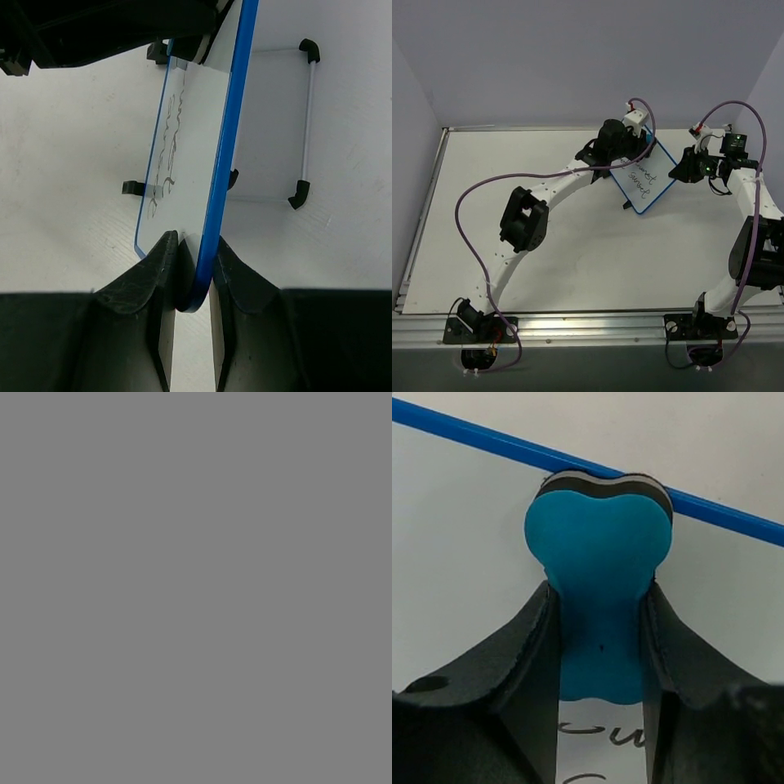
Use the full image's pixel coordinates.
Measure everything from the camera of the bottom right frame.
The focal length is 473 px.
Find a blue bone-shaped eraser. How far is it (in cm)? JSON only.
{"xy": [598, 567], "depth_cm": 12.5}
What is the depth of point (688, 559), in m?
0.146
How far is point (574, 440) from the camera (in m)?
0.370
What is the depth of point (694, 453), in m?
0.389
